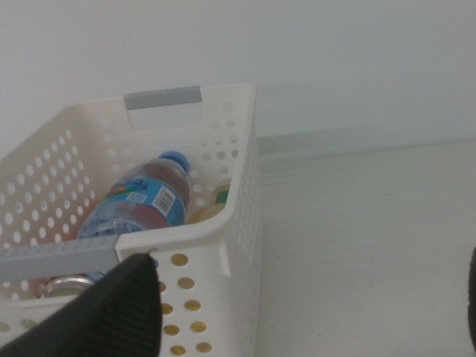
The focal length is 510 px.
Prompt: how far r the fingers from the red soda can seen at (67, 285)
Response: 7.1 in

